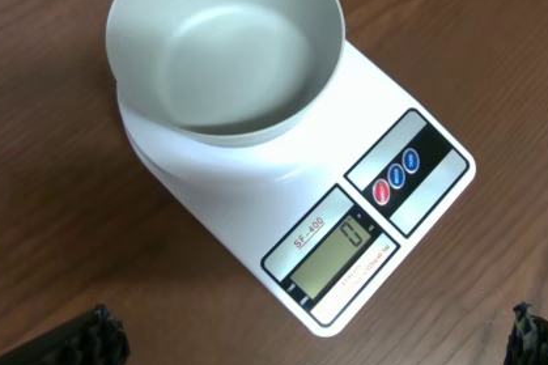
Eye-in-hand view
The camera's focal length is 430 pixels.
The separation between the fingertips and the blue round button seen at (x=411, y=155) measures 196 millimeters.
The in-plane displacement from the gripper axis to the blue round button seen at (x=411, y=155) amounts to 58 millimeters right and 29 millimeters down.
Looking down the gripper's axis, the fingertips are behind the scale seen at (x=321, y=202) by 157 millimeters.
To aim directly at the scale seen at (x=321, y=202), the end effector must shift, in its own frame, down.
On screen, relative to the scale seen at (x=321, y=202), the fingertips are lower.
